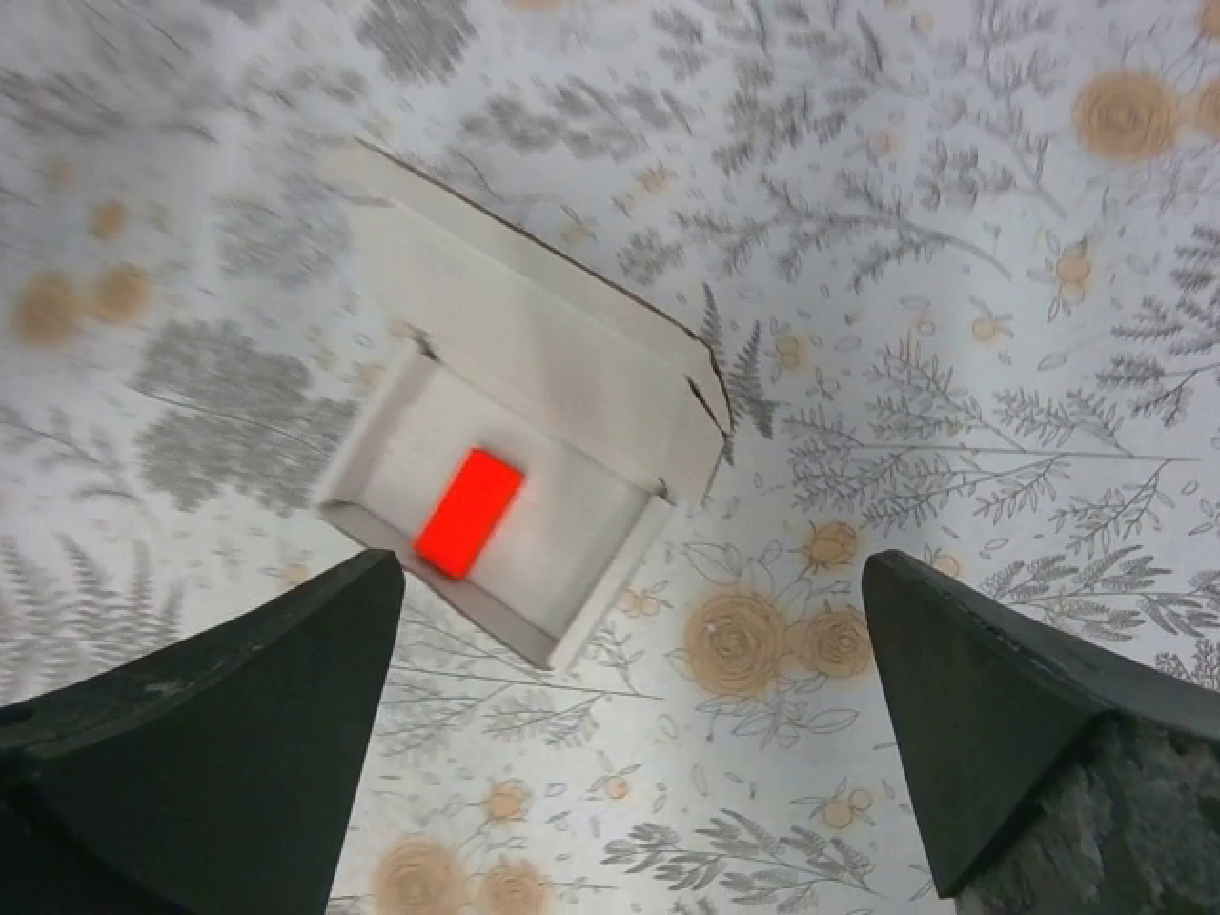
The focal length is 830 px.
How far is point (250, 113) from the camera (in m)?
0.39
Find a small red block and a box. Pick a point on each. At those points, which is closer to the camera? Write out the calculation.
Small red block: pixel (477, 496), depth: about 34.3 cm
Box: pixel (546, 372), depth: about 30.6 cm
Depths: 30.6 < 34.3
Closer: box
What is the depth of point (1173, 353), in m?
0.32
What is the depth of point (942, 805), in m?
0.11
